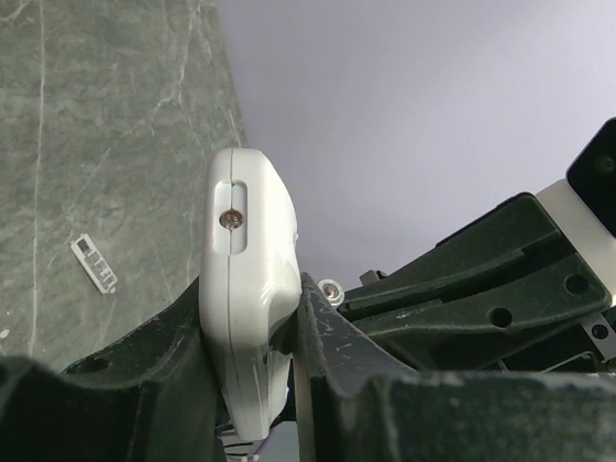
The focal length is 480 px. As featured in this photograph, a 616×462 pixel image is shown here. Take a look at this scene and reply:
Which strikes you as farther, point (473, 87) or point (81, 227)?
point (473, 87)

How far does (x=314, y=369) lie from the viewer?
0.078 meters

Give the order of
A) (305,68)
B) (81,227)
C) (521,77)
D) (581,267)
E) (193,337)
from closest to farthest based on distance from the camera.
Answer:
(193,337) < (581,267) < (81,227) < (521,77) < (305,68)

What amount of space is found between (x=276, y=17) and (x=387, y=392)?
2.709ft

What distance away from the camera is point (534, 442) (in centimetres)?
3.2

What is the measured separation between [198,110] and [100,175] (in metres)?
0.237

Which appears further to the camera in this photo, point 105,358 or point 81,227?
point 81,227

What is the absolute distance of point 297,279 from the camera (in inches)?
4.09

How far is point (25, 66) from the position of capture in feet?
1.306

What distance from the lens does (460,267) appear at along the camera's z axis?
199 mm

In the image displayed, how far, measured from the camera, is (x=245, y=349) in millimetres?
95

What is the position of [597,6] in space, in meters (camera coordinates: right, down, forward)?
(0.388, -0.302, 0.648)

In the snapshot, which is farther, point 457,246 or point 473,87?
point 473,87

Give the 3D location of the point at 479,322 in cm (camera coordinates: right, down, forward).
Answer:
(6.5, 3.5, 18.7)

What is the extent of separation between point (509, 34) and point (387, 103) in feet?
0.636

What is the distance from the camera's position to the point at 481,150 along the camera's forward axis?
731 mm

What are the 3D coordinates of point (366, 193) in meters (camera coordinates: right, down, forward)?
(0.096, -0.063, 0.797)

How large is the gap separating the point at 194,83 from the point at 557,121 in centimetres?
52.2

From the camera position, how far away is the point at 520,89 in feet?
2.288

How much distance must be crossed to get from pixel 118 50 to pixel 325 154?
382 mm

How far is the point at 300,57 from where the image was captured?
780 mm

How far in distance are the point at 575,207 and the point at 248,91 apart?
0.681 meters

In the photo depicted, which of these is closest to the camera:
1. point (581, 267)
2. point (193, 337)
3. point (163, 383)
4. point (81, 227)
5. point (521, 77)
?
point (163, 383)
